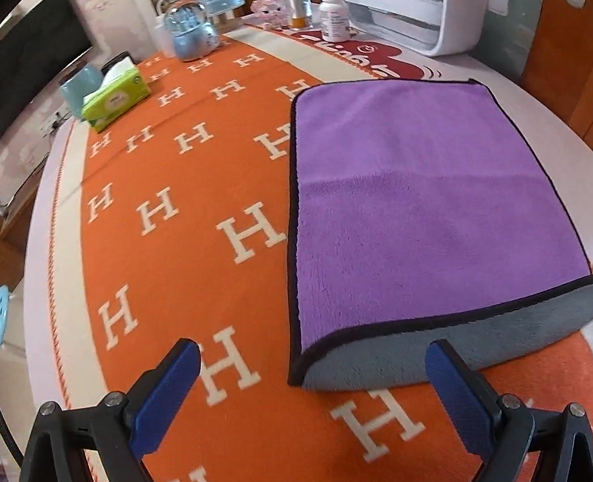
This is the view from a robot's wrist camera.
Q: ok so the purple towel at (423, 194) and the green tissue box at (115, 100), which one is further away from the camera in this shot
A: The green tissue box
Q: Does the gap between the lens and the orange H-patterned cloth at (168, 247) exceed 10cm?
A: Yep
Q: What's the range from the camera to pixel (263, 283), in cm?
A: 20.2cm
